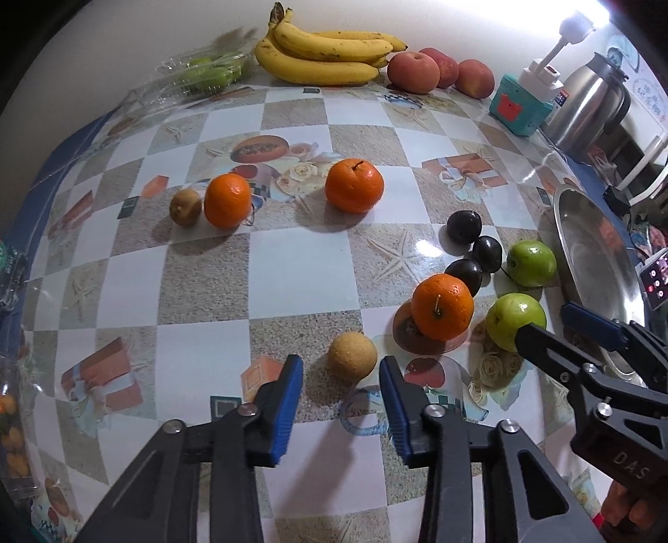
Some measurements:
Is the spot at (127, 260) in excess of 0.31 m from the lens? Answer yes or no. No
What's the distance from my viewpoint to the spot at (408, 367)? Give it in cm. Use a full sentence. The spot at (408, 367) lies at roughly 14.2 cm from the camera.
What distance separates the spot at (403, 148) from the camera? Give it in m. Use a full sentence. The estimated depth of the spot at (403, 148) from the camera is 0.209 m.
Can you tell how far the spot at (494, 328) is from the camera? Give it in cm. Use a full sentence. The distance from the camera to the spot at (494, 328) is 13.6 cm.
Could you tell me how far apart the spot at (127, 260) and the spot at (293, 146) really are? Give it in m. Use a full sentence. A straight line from the spot at (127, 260) to the spot at (293, 146) would be 0.171 m long.
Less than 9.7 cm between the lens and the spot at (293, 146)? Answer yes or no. No
